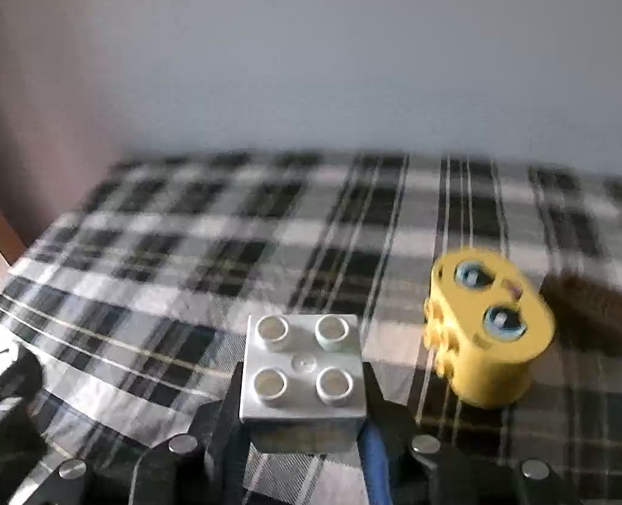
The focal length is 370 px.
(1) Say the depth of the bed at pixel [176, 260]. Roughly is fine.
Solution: 228 mm
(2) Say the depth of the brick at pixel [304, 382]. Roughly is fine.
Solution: 86 mm
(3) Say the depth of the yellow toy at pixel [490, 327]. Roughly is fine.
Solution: 116 mm
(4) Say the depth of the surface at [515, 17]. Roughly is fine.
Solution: 196 mm
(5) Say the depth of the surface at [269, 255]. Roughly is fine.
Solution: 216 mm
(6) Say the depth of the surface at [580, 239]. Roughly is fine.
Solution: 183 mm
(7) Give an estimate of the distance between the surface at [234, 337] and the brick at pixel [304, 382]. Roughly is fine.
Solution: 94 mm
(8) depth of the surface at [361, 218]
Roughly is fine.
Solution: 229 mm
